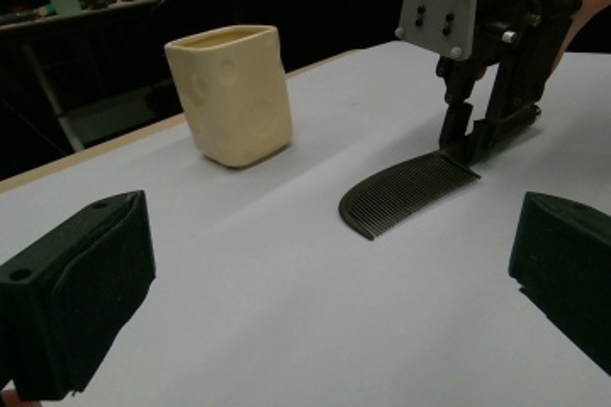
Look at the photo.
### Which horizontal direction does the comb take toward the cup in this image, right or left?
left

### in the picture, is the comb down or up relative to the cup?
down

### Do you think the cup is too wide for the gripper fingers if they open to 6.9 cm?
yes

